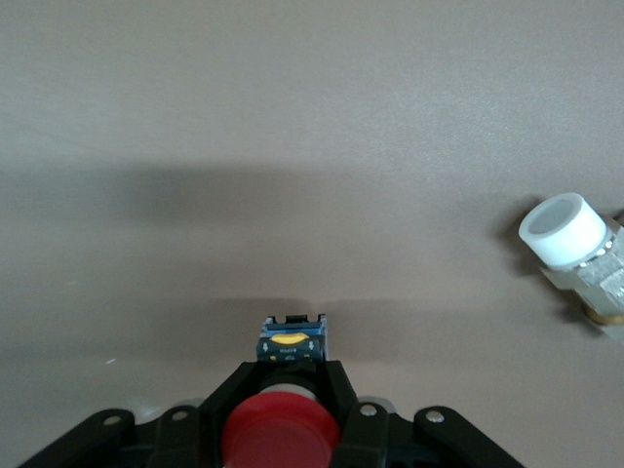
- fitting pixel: <575, 244>
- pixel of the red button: <281, 434>
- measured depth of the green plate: Not in this picture
